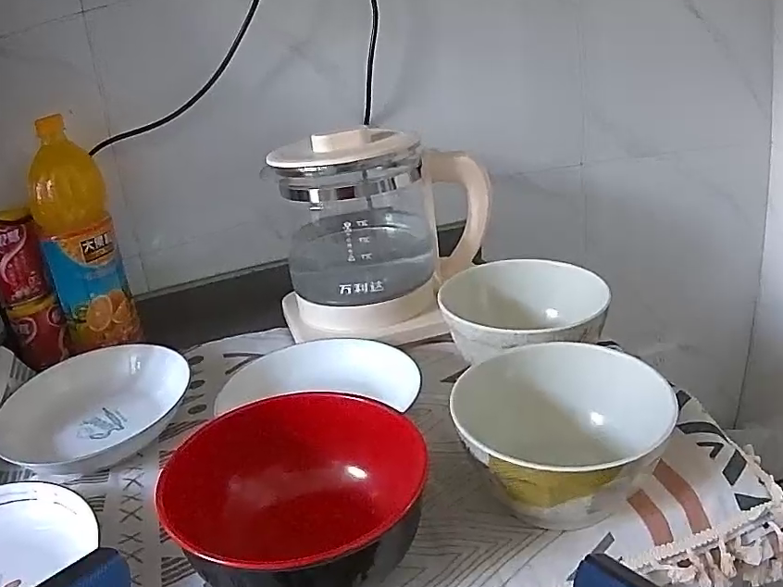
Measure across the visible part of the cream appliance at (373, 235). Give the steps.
True size ≈ 19.5 cm
Edges: (293, 235), (483, 235)
Apparent size = 483 - 293 = 190 px
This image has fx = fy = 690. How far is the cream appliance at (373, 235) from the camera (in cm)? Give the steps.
Depth = focal length · true size / apparent size = 690 · 19.5 / 190 = 70.8 cm
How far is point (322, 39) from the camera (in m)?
0.716
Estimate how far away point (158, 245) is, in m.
0.789
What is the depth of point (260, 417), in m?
0.486
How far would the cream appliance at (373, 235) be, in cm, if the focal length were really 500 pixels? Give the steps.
Depth = focal length · true size / apparent size = 500 · 19.5 / 190 = 51.3 cm
